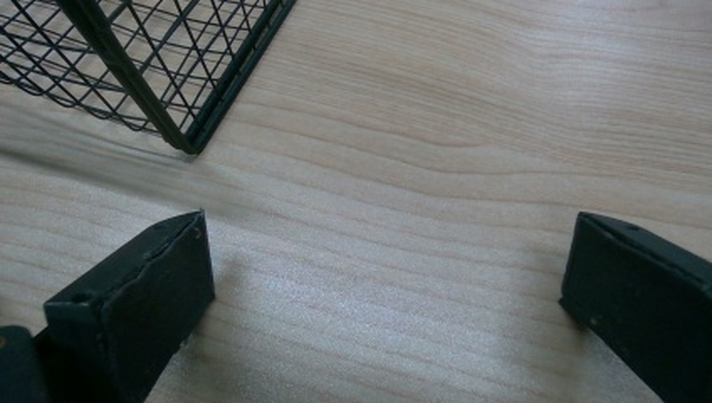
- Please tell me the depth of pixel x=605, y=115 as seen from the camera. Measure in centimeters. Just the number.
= 12.4
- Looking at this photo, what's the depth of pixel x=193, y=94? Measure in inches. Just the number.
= 5.0
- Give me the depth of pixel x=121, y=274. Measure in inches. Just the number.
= 2.2
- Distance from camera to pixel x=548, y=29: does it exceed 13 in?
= No.
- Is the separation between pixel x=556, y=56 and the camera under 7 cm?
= No.
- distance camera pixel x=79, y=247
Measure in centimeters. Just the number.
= 10.2
